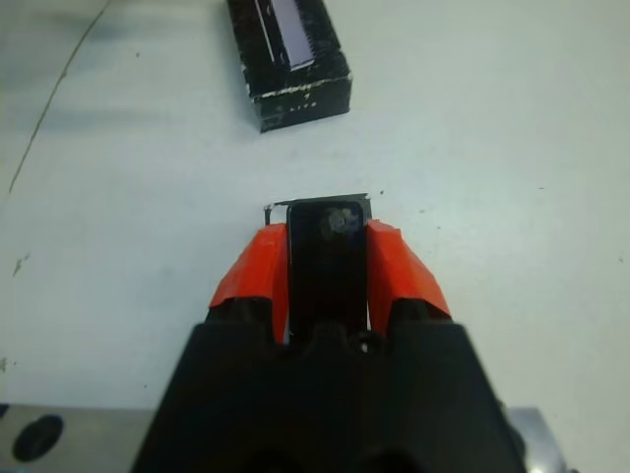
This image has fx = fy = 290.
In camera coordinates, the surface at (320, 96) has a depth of 0.157m.
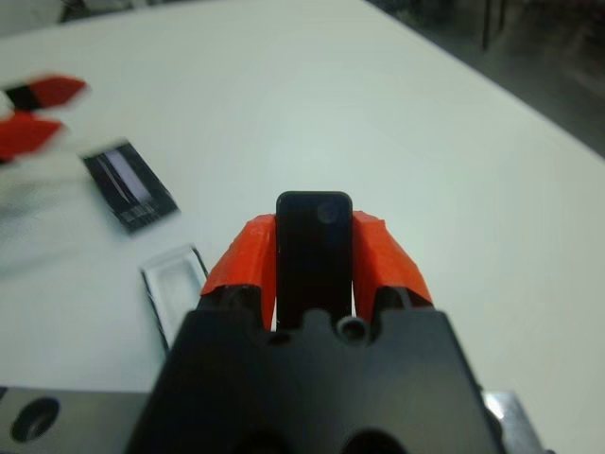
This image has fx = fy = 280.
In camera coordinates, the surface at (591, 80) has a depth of 1.867m.
